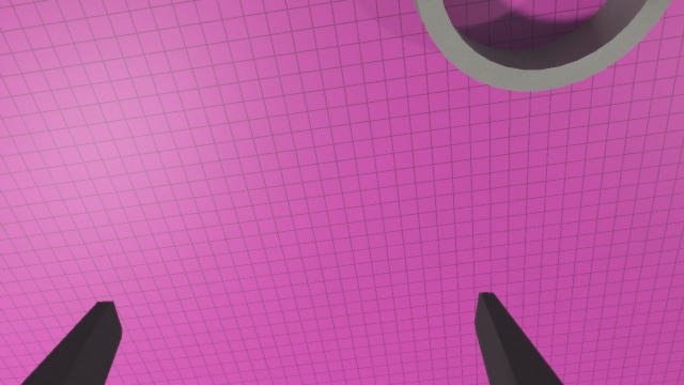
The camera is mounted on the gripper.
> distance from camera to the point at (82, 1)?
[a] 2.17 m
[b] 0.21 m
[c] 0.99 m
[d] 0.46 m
[b] 0.21 m
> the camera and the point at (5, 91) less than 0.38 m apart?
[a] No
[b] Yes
[b] Yes
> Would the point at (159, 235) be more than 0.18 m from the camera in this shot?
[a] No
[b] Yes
[b] Yes
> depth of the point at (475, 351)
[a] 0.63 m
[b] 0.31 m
[b] 0.31 m
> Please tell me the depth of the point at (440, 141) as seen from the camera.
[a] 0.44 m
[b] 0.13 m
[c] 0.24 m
[c] 0.24 m
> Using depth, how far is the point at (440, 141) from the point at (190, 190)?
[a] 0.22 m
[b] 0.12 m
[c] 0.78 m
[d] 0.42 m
[b] 0.12 m
